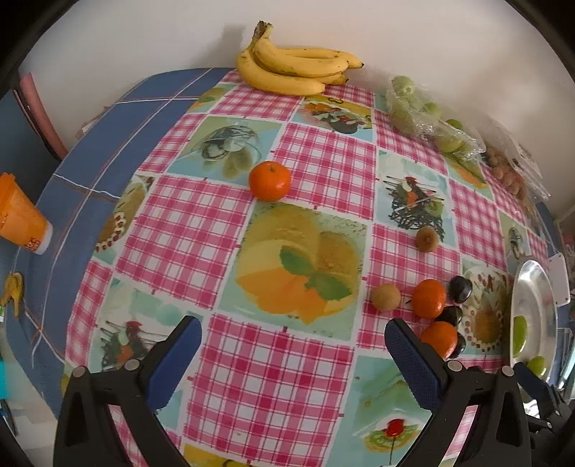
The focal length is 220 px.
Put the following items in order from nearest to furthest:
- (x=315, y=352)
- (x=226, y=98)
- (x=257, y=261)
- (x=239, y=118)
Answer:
(x=315, y=352) < (x=257, y=261) < (x=239, y=118) < (x=226, y=98)

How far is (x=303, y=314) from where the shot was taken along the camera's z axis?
17.3cm

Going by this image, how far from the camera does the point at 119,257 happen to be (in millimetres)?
176

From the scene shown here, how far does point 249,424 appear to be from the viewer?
0.133 metres

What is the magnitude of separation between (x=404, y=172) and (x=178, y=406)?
348mm

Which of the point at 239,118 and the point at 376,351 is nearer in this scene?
the point at 376,351

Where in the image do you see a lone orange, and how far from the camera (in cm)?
[270, 180], 18.4 cm

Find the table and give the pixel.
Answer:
[90,180]

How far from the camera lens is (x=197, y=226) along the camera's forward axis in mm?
195

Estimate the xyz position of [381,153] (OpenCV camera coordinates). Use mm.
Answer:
(118, -129, 249)

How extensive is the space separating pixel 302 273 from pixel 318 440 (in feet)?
0.482

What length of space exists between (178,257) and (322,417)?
0.610 ft

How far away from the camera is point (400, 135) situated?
27.3 cm

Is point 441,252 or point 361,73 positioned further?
point 361,73

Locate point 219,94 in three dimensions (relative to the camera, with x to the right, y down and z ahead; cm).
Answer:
(-12.0, -26.7, 28.7)

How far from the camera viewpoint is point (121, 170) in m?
0.218

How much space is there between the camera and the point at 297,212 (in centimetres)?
20.7

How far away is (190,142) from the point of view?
23.7cm

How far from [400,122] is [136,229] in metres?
0.374
